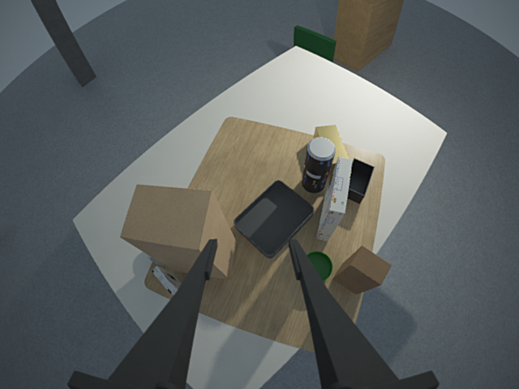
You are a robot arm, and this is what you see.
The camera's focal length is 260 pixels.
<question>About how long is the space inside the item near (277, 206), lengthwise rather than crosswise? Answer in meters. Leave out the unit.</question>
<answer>0.13</answer>
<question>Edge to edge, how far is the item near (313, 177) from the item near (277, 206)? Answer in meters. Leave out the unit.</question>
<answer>0.03</answer>
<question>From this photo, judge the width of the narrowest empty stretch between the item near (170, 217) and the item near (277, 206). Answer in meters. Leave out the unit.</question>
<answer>0.02</answer>
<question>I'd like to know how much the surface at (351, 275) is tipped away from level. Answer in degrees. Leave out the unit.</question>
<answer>90</answer>
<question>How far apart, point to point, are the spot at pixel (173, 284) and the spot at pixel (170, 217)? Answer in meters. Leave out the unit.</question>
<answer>0.17</answer>
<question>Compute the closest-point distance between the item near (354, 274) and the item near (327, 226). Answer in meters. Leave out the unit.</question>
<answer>0.05</answer>
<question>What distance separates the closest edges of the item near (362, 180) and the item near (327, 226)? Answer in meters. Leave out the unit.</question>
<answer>0.01</answer>
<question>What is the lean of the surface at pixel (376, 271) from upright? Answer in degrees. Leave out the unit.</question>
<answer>90</answer>
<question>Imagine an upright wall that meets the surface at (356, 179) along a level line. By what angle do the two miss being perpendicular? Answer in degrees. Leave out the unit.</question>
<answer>0</answer>
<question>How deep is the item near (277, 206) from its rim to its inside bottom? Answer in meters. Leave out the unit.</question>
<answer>0.02</answer>
